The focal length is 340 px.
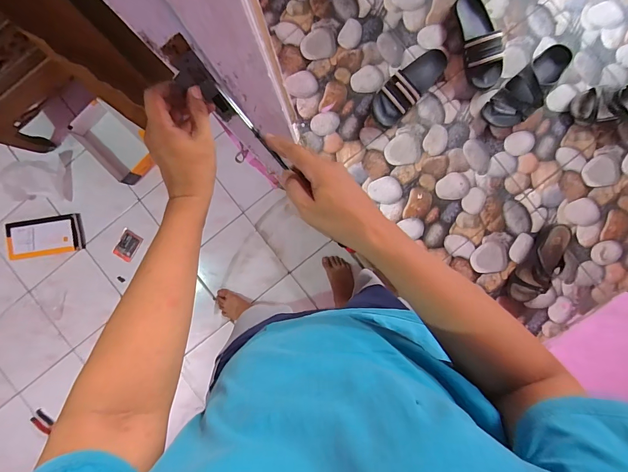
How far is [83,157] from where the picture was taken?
4.395 feet

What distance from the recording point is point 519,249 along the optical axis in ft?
3.196

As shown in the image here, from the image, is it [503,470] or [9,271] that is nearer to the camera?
[503,470]

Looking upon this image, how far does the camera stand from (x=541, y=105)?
93.1 cm

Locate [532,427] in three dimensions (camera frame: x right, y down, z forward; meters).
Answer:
(0.179, 0.156, 0.281)

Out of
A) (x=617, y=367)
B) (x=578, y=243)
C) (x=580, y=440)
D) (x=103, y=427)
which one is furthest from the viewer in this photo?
(x=578, y=243)

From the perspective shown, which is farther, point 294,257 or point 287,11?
point 294,257

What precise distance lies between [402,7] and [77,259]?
57.84 inches

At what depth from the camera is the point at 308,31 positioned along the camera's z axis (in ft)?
3.291

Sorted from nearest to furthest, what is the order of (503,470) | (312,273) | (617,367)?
(503,470) < (617,367) < (312,273)

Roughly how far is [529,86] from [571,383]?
0.858 m

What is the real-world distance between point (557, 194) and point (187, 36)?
3.444ft

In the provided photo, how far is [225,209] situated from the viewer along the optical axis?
1.341 meters

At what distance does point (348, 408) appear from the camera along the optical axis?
265mm

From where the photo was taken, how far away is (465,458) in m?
0.207

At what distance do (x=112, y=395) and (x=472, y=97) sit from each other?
3.509 feet

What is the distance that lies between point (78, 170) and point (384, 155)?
3.936 feet

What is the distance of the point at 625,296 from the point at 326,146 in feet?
2.892

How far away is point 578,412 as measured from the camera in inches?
10.85

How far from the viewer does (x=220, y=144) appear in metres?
1.260

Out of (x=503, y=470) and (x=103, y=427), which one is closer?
(x=503, y=470)

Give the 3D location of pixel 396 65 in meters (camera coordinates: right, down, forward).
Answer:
(0.239, -0.494, 0.998)

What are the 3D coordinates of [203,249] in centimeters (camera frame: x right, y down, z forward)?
(-43.8, 5.2, 136.4)
